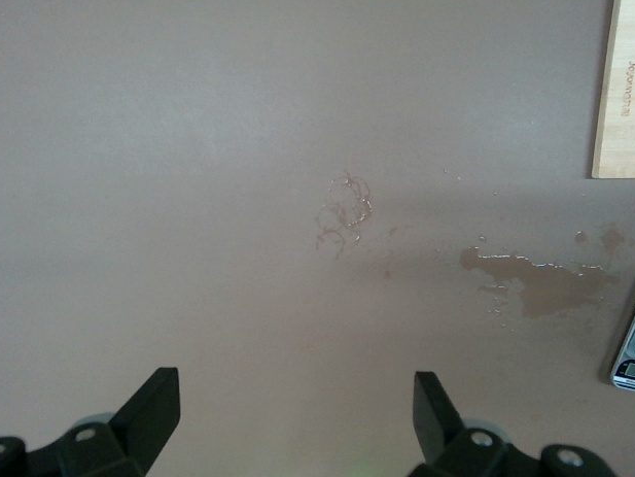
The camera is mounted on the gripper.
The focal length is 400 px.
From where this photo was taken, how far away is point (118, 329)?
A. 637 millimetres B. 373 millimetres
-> A.
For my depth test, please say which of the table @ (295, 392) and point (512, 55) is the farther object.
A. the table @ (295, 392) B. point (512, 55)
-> A.
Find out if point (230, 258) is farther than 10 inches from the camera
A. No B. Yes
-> B.
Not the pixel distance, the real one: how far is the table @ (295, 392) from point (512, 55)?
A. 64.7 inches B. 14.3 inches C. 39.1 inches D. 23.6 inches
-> D.
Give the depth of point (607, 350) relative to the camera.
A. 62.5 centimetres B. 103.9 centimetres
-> A.
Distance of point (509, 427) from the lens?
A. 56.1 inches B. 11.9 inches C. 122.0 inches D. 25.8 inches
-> D.
